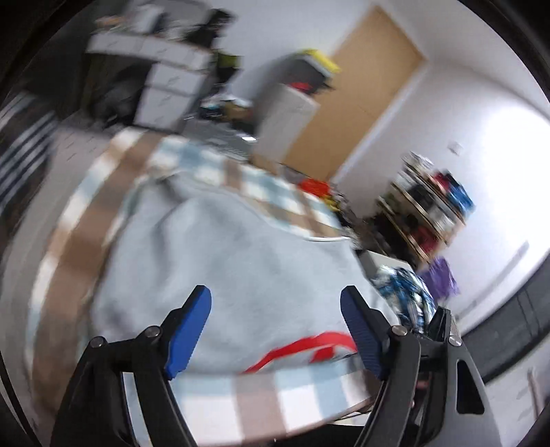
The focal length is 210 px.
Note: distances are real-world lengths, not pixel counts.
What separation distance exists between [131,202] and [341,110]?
2.126 m

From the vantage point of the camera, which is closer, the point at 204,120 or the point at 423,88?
the point at 204,120

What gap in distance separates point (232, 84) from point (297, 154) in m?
1.000

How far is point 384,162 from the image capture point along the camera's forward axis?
74.66 inches

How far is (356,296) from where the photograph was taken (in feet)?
0.325

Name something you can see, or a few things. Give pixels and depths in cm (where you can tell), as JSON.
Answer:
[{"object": "checked cloth", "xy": [261, 395]}, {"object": "wooden door", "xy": [351, 103], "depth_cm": 175.2}, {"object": "shelf rack", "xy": [433, 213], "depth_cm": 114.1}]

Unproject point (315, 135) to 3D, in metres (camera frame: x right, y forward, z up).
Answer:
(0.434, 1.994, 1.007)

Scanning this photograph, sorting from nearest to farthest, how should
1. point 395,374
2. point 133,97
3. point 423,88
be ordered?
point 395,374 → point 133,97 → point 423,88

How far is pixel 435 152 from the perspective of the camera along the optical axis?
138.6cm

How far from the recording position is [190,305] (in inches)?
3.72

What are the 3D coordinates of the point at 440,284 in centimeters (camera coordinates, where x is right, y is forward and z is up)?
(103.8, 98.5, -31.7)

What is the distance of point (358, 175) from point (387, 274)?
6.407 ft

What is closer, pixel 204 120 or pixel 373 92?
pixel 204 120

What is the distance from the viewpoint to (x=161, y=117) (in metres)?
1.177

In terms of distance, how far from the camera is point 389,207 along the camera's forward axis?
1.489 m

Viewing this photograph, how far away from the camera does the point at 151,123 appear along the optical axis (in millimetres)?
1185

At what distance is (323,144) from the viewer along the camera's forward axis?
2.081 meters

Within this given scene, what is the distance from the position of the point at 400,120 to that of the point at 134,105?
2.515 m
